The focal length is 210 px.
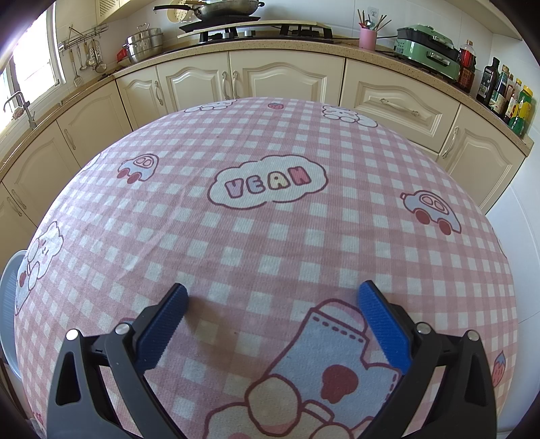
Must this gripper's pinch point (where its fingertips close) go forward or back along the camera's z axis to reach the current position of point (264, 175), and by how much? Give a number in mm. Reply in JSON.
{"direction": "forward", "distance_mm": 39}

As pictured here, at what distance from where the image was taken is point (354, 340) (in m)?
0.093

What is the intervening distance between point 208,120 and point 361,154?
0.616 ft

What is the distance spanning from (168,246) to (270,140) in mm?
141

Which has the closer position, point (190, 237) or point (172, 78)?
point (190, 237)

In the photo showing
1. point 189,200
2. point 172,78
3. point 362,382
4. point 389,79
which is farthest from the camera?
point 172,78

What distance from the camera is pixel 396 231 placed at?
0.133m

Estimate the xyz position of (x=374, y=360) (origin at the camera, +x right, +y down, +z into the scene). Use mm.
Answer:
(55, 72, 85)

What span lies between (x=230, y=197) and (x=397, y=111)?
0.659 metres

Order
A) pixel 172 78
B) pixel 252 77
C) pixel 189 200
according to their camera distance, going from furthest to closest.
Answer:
pixel 172 78
pixel 252 77
pixel 189 200

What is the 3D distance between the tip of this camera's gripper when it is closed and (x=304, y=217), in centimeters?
4.9

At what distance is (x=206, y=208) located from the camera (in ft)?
0.487

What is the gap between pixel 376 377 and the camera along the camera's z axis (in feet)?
0.258

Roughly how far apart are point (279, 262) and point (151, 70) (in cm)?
107.5

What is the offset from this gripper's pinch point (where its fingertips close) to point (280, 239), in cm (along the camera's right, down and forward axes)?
(0.4, -2.8, 0.3)

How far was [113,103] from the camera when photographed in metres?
0.783

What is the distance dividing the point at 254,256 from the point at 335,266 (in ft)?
0.163

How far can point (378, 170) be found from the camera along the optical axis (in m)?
0.172

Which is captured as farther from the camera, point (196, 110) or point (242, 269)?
point (196, 110)

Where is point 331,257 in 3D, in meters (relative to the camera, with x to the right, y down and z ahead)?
(0.037, 0.019, 0.124)

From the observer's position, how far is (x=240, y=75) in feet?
1.978

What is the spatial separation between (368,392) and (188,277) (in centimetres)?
12.3

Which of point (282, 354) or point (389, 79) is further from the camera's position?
point (389, 79)

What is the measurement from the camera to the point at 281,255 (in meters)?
0.126

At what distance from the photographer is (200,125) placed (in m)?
0.227

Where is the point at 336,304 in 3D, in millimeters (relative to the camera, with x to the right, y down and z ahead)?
(36, 43, 106)

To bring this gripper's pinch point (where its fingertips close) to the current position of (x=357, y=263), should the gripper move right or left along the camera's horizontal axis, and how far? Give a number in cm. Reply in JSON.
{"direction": "right", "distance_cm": 5.2}
